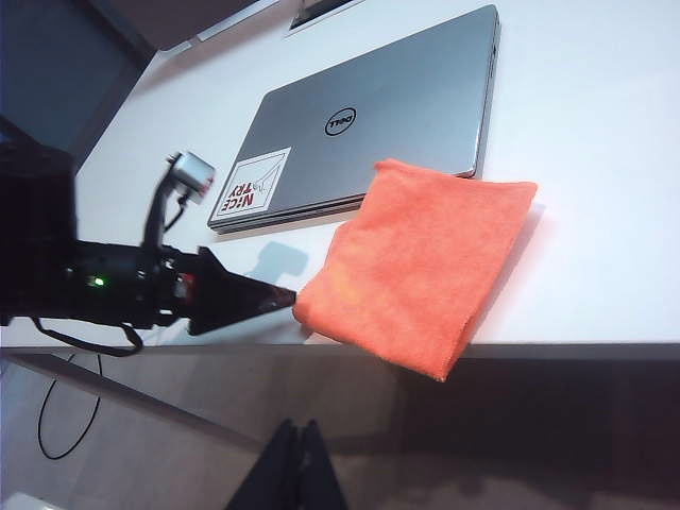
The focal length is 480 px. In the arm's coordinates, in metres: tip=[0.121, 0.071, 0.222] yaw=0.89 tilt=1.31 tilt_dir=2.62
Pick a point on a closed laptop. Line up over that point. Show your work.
Closed laptop: at (371, 118)
Going straight down, the gripper lands: below the picture
Gap right in the picture: about -0.075 m
Gap up in the picture: about 0.400 m
Picture right, in the arm's axes = (cos(yaw), sin(yaw)) = (cos(0.89), sin(0.89)) = (0.629, 0.777)
Picture up, in the arm's axes = (-sin(yaw), cos(yaw)) = (-0.777, 0.629)
Move = gap right * picture right + gap up * picture up = -0.075 * (0.629, 0.777) + 0.400 * (-0.777, 0.629) = (-0.358, 0.193) m
Goal = tip + move = (0.121, 0.071) + (-0.358, 0.193) = (-0.237, 0.264) m
Distance to move = sqrt((-0.358)^2 + 0.193^2) = 0.407 m
Lined up to begin with (within 0.02 m)? 0.407 >= 0.02, so no
